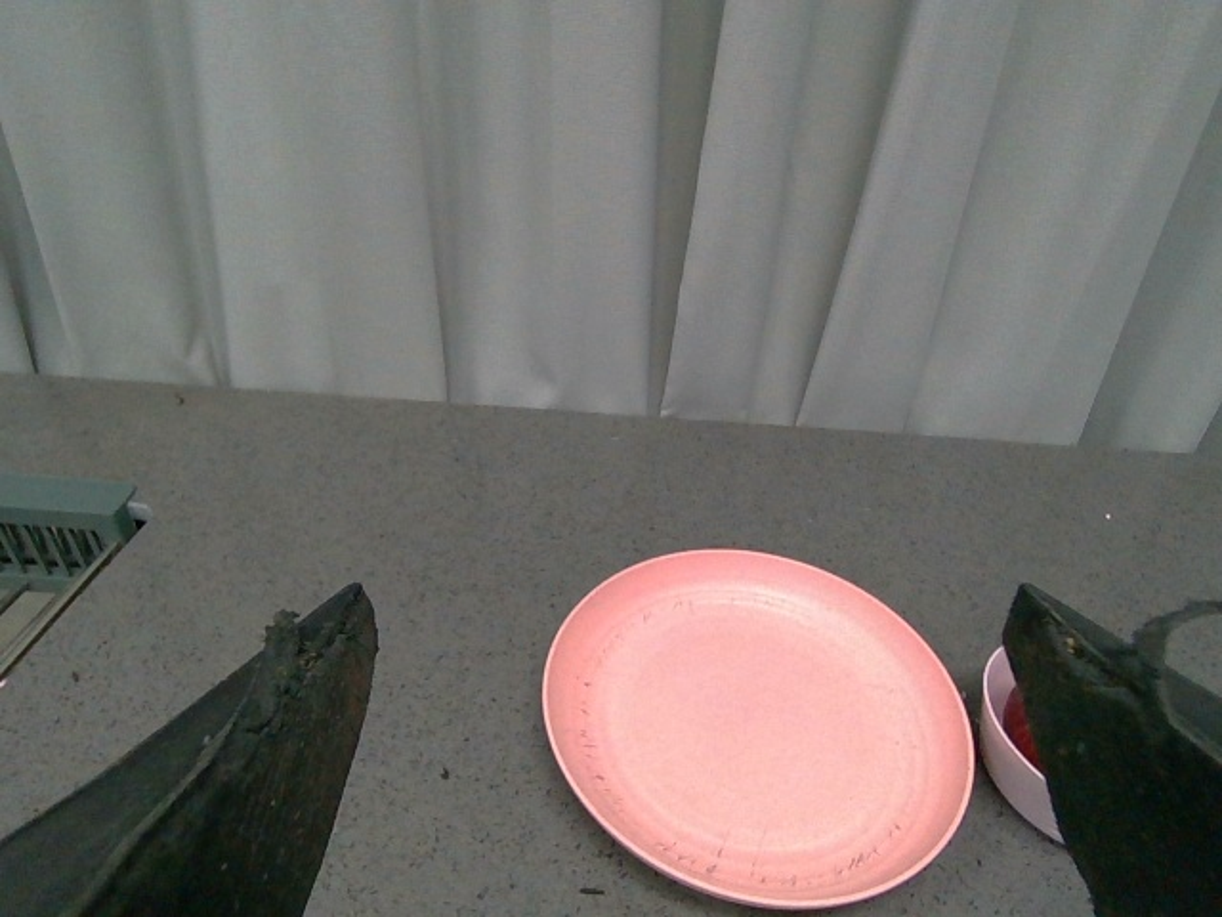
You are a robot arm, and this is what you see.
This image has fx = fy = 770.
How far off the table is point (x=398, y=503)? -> Around 0.0 centimeters
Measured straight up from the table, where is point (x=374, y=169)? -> Around 20.5 centimeters
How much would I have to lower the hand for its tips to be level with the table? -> Around 28.0 centimeters
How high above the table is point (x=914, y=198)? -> Around 21.4 centimeters
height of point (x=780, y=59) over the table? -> Around 30.1 centimeters
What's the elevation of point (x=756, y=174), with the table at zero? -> Around 22.2 centimeters
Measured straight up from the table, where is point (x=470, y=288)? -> Around 10.8 centimeters
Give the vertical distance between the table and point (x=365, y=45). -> Around 29.2 centimeters
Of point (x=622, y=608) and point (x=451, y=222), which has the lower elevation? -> Point (x=622, y=608)
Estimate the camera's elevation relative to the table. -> Around 35.2 centimeters
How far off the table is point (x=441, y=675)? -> Around 0.0 centimeters
